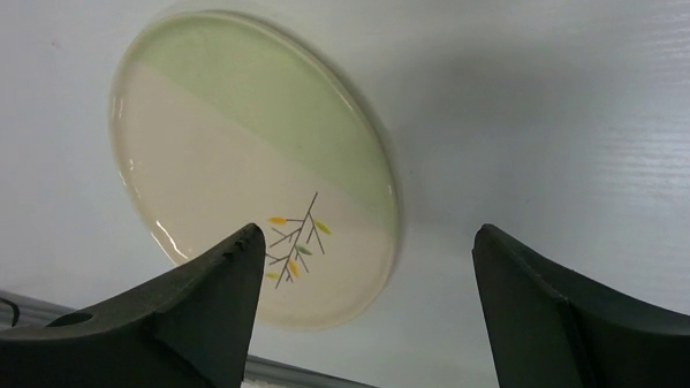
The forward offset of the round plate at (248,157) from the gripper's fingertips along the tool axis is 0.10 metres.
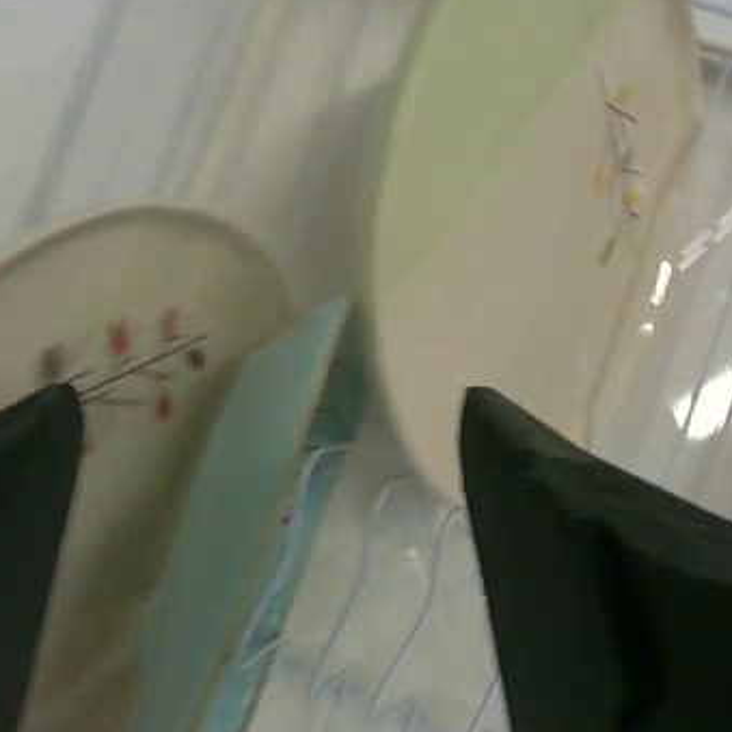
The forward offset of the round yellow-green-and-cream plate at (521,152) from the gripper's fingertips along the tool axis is 0.13 metres.
